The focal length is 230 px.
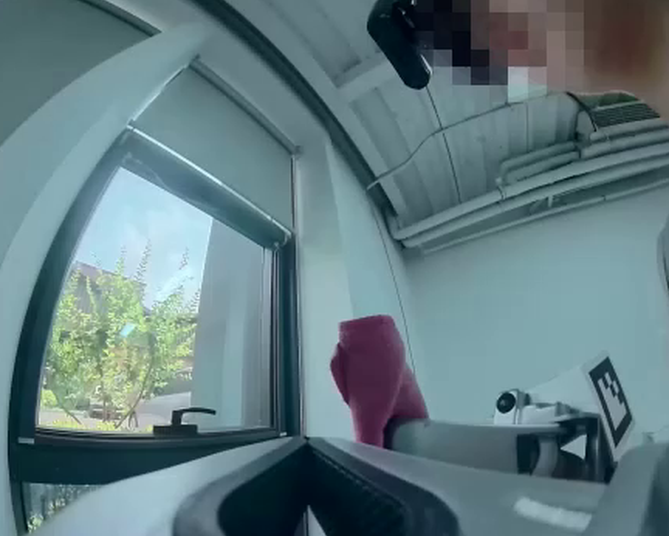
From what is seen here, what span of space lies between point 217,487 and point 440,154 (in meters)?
2.292

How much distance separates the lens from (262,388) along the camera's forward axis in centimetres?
71.6

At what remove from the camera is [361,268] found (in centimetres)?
101.7

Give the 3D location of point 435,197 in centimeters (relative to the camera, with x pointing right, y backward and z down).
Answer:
(99.3, -228.0, -70.9)

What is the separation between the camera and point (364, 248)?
118.1 centimetres

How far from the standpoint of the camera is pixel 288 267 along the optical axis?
973mm

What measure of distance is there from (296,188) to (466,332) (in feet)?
5.815

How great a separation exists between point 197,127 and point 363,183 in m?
1.291

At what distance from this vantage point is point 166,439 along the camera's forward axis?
0.358m

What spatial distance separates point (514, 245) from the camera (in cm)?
198.6

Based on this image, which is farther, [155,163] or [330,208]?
[330,208]

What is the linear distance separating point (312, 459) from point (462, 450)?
72 mm

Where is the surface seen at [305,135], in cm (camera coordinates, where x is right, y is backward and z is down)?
(-15.3, -136.0, -80.1)

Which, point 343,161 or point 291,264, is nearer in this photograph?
point 291,264

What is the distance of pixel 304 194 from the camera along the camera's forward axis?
1.182 metres

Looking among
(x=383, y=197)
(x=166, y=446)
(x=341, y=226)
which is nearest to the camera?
(x=166, y=446)

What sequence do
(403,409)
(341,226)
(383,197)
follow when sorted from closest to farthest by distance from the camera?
(403,409)
(341,226)
(383,197)

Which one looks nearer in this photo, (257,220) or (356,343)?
(356,343)

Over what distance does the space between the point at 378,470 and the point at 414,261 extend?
248.7 cm

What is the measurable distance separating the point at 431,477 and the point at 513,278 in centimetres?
239.6

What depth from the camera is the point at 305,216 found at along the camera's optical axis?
1.104m

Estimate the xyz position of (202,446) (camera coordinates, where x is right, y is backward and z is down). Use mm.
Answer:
(-327, -414, 440)

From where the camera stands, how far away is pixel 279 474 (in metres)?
0.065
